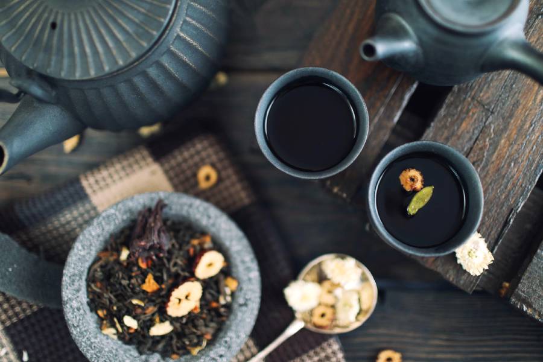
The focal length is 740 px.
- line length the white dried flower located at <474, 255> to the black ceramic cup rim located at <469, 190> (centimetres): 4.0
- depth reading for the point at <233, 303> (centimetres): 44.9
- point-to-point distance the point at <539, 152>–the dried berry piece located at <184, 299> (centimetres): 21.9
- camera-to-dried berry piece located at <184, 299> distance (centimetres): 43.8
